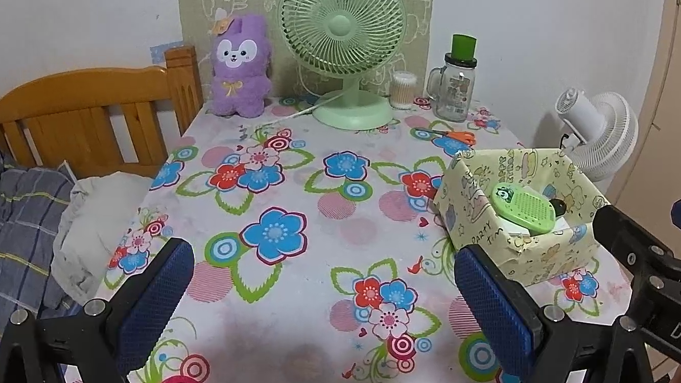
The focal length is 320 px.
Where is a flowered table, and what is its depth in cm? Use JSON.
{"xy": [298, 305], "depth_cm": 29.7}
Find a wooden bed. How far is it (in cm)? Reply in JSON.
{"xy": [83, 112], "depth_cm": 69.4}
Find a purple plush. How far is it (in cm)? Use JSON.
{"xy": [239, 65], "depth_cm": 61.3}
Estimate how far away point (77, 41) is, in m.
0.618
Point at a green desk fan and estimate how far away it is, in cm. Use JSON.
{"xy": [342, 40], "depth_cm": 48.1}
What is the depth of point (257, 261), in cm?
34.4
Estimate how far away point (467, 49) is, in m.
0.571
